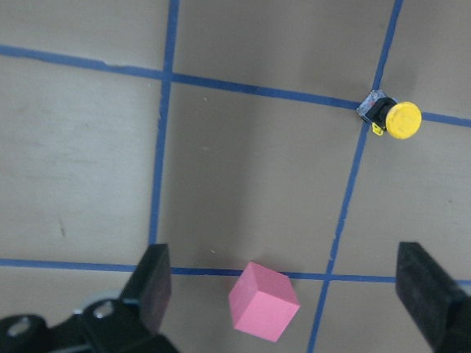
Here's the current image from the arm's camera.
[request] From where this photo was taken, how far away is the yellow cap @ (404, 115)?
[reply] Depth: 0.383 m.
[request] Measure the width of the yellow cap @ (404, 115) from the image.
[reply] Approximately 0.037 m.
